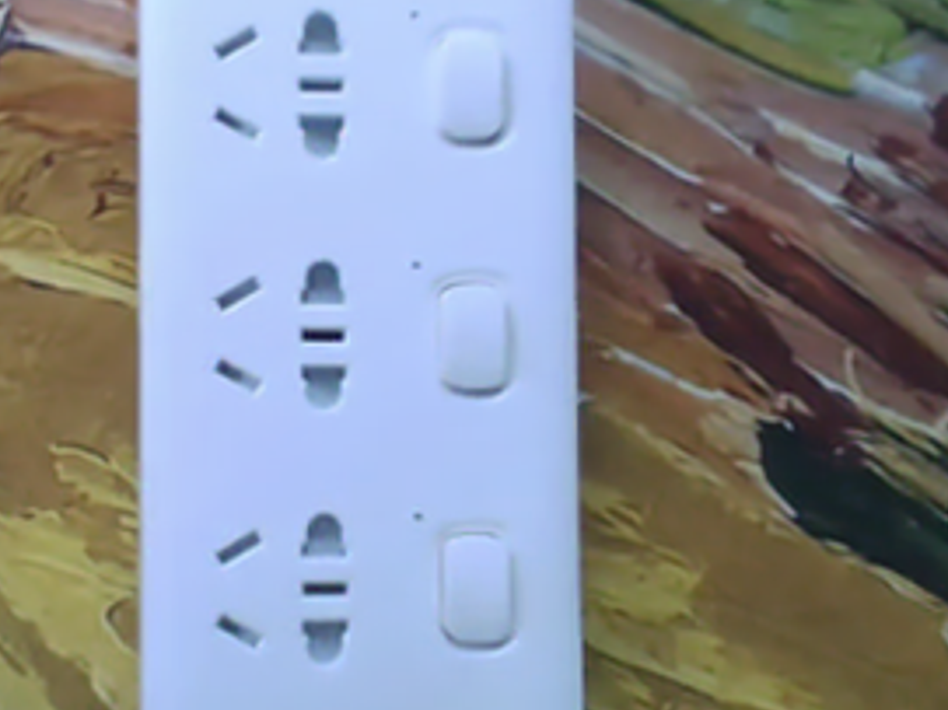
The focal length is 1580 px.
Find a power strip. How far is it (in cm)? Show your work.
Location: (358, 306)
Edge pixels: (141, 370), (575, 370)
Apparent span = 575 - 141 = 434 px
Physical span ~ 7.2 cm
Distance from the camera = focal length * physical span / apparent span = 1580 * 7.2 / 434 = 26.2 cm
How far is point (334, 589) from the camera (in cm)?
26.1
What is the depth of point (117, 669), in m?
0.284
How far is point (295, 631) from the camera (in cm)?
26.0
